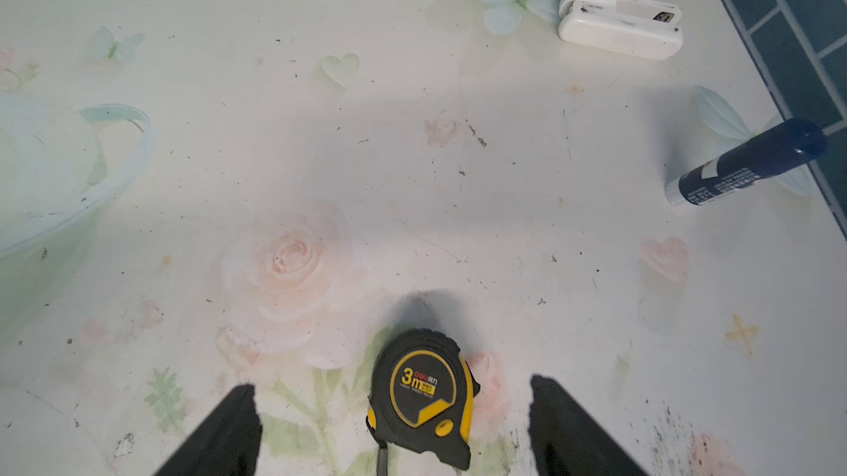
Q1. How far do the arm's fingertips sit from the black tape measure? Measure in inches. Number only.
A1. 5.6

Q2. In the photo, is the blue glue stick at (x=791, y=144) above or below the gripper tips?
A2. above

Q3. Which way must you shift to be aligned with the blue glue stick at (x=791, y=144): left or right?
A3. right

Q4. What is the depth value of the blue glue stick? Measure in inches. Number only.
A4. 8.9

